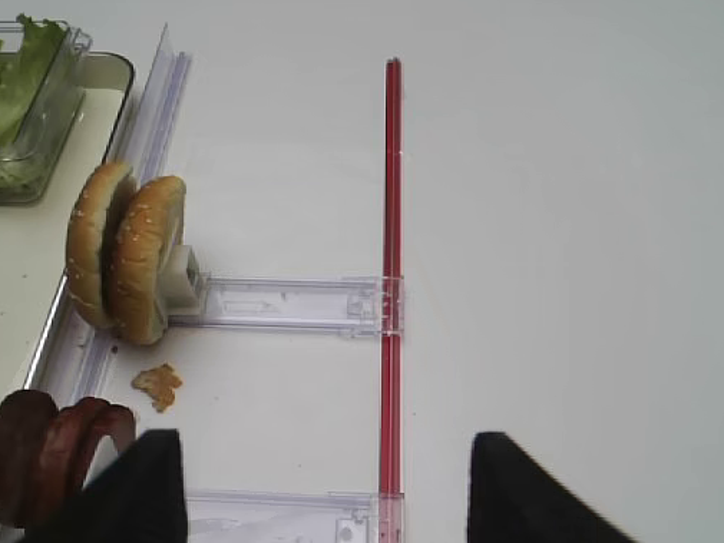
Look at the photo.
How far in front of the end effector tip, along its axis, is the meat patties? (in inches)

Approximately 5.7 inches

Is the meat patties on the gripper's right or left side?

Left

From the jaws, how far left or right is the bun halves? (in inches)

Left 3.7 inches

What's the approach-axis offset to the bun halves from the fingertips? (in inches)

Approximately 8.7 inches

